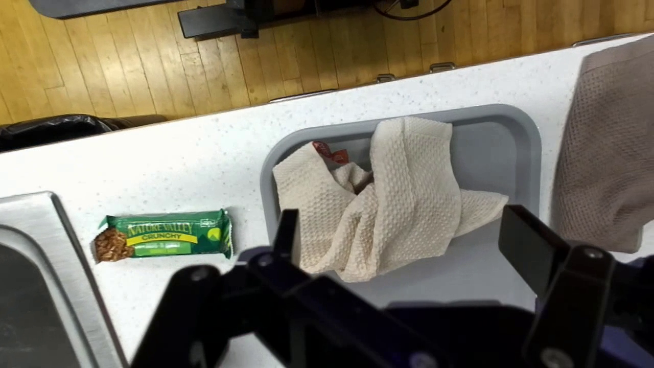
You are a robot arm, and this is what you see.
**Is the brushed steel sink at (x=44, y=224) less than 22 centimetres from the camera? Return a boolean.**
False

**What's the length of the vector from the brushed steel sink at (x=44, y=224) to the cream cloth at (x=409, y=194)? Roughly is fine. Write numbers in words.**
Thirty-six centimetres.

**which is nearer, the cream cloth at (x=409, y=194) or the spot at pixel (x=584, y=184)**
The cream cloth at (x=409, y=194).

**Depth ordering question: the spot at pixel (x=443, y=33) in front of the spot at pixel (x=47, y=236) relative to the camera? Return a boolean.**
False

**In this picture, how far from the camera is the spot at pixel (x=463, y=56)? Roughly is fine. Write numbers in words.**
One hundred twenty-nine centimetres.

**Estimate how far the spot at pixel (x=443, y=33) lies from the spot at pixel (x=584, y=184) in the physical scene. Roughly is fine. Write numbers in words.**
Ninety-nine centimetres.

